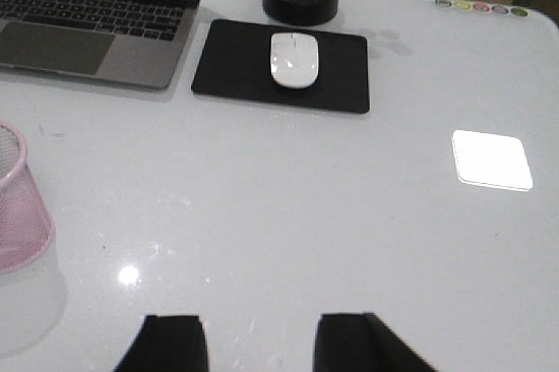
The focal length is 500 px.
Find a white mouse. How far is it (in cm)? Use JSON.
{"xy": [294, 50], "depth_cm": 60.5}
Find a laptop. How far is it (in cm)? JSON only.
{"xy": [108, 33], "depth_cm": 62.8}
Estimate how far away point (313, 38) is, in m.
0.628
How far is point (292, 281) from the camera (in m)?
0.430
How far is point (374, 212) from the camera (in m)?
0.484
